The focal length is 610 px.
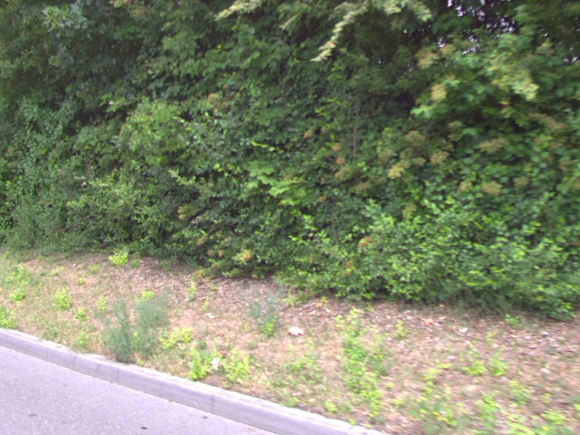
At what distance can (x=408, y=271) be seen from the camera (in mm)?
5356

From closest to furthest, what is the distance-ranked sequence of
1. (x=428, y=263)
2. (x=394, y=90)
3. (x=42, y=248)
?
(x=428, y=263) → (x=394, y=90) → (x=42, y=248)

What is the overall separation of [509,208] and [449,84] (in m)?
1.07

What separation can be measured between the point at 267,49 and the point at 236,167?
50.3 inches

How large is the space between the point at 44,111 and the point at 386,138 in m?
5.81

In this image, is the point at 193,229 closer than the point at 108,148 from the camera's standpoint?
Yes

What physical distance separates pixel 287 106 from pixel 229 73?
838mm

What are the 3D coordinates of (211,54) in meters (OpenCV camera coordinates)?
(-0.86, -1.73, 6.55)

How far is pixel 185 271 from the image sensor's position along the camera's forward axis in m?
7.24

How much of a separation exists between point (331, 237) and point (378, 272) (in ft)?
1.93

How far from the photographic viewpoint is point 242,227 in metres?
7.03

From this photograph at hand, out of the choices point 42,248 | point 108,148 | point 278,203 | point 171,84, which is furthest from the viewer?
point 42,248

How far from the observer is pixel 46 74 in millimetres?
9697

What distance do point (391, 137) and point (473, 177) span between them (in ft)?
2.53

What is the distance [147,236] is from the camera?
833cm

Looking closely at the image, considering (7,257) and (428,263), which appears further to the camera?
(7,257)

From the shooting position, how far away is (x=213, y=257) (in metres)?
7.13

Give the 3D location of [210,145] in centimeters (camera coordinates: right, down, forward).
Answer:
(-84, -73, 629)

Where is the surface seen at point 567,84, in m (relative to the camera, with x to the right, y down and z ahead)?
(2.03, -0.96, 4.71)

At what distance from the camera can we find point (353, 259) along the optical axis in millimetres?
5574

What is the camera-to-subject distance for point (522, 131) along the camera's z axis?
498cm

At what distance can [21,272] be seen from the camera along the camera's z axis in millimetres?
7650

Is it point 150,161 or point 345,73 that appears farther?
point 150,161
